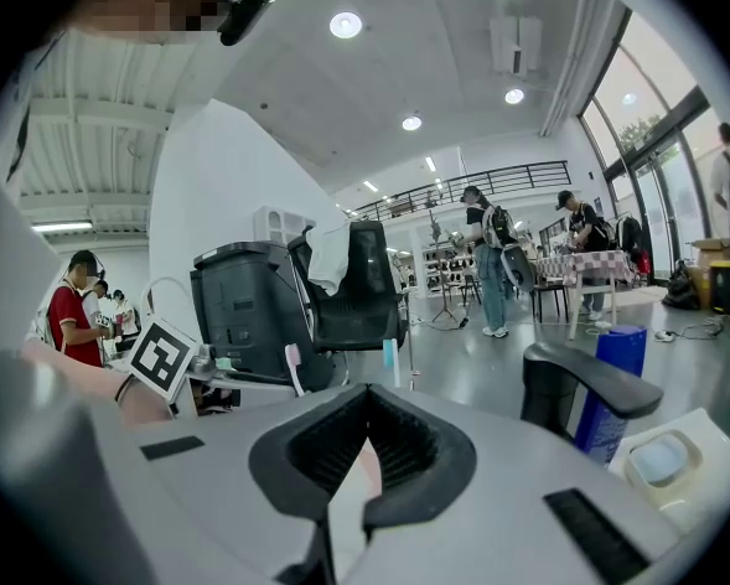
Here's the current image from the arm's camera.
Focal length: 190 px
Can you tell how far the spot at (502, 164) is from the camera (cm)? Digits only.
368.0
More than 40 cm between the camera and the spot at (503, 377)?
Yes
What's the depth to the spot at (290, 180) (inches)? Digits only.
101.3
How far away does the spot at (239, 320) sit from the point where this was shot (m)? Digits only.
0.873
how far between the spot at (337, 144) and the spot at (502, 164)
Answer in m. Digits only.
4.517
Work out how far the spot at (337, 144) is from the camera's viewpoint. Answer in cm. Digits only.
429.2
